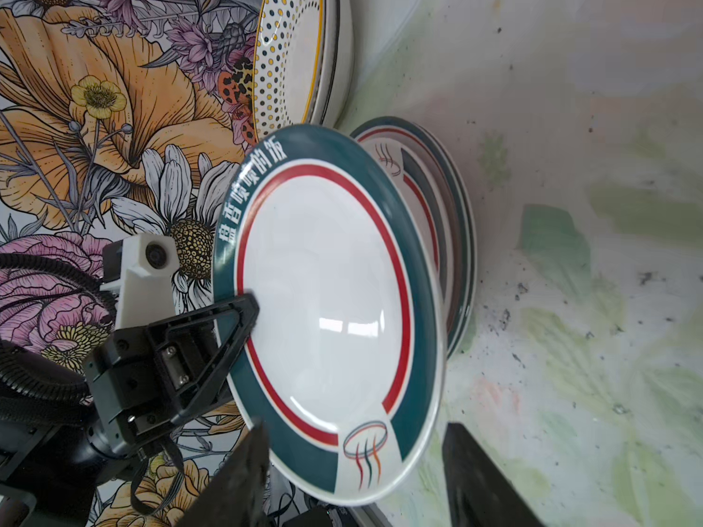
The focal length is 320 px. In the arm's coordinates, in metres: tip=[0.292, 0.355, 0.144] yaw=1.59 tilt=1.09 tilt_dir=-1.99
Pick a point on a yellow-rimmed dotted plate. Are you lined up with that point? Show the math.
Yellow-rimmed dotted plate: at (294, 45)
Where the gripper would land if lowered straight down: (433, 410)
Gap right in the picture ≈ -0.298 m
Gap up in the picture ≈ 0.267 m
Picture right, in the arm's axes = (cos(yaw), sin(yaw)) = (cos(1.59), sin(1.59)) = (-0.019, 1.000)
Picture up, in the arm's axes = (-sin(yaw), cos(yaw)) = (-1.000, -0.019)
Move = gap right * picture right + gap up * picture up = -0.298 * (-0.019, 1.000) + 0.267 * (-1.000, -0.019) = (-0.261, -0.303) m
New position = tip + move = (0.292, 0.355) + (-0.261, -0.303) = (0.031, 0.052) m
Length of the move = sqrt((-0.261)^2 + (-0.303)^2) = 0.400 m
Lined up (within 0.02 m)? 0.400 >= 0.02, so no
